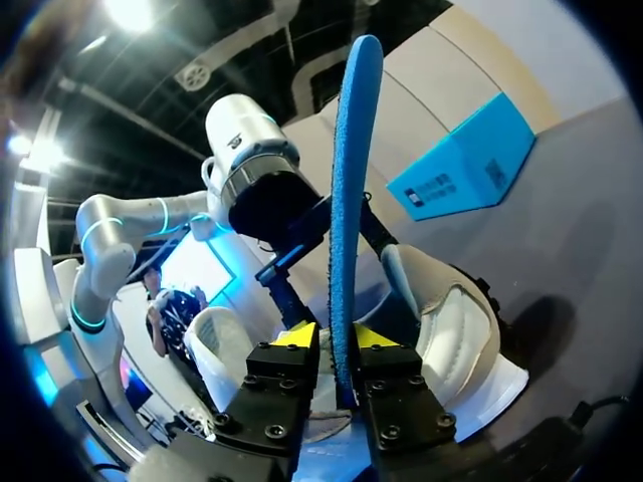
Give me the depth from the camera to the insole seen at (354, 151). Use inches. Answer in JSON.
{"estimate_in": 2.6}
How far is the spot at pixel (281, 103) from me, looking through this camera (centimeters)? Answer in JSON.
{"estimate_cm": 408.0}
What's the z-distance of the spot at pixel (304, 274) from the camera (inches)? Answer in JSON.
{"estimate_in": 68.0}
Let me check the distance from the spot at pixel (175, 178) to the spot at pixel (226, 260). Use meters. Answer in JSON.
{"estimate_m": 3.754}
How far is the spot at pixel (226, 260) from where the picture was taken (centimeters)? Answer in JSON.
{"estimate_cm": 182.1}
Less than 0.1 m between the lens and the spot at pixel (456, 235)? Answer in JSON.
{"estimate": false}
